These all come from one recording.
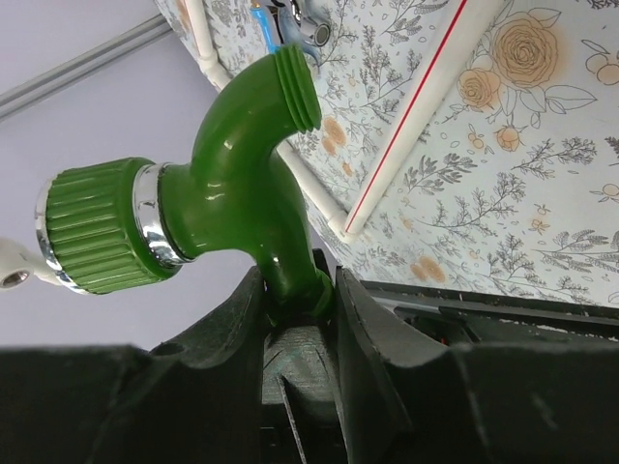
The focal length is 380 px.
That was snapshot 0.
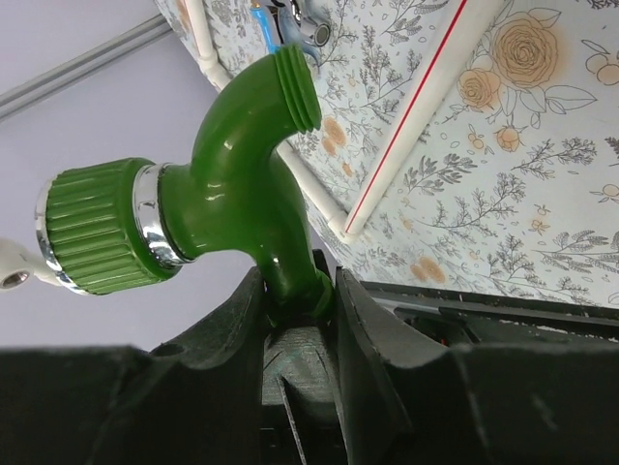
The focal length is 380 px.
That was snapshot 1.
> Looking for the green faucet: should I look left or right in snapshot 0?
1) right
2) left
2
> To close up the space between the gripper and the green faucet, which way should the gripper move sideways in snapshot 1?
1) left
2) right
1
